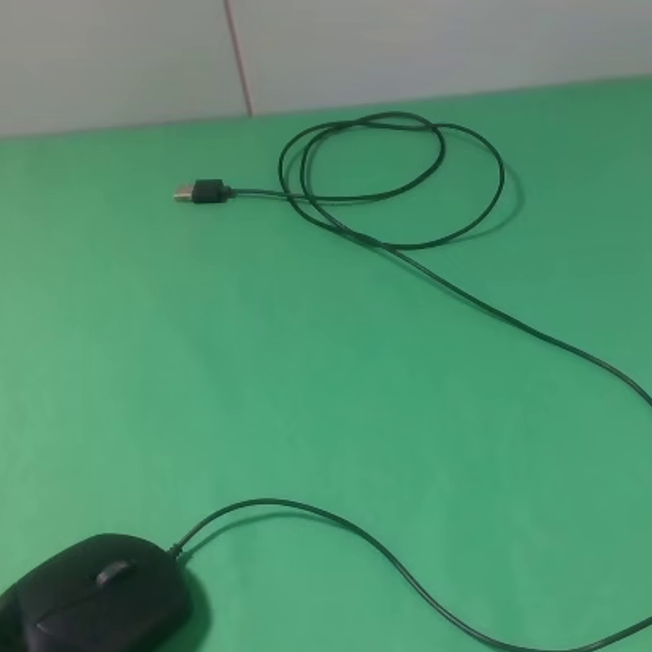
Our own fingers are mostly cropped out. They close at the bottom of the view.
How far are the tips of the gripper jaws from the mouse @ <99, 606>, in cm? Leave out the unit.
29.1
